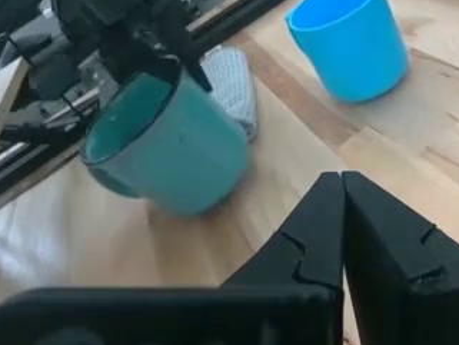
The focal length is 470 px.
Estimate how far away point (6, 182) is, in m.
0.659
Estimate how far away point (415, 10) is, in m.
0.516
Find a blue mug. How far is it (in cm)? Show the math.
Position in the image: (341, 22)
Opposite edges: (307, 57), (395, 23)
Apparent size = sqrt((395 - 307)^2 + (57 - 23)^2) = 94 px
Physical size: about 8.0 cm
Distance = focal length * physical size / apparent size = 470 * 8.0 / 94 = 40.0 cm
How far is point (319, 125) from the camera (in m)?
0.438
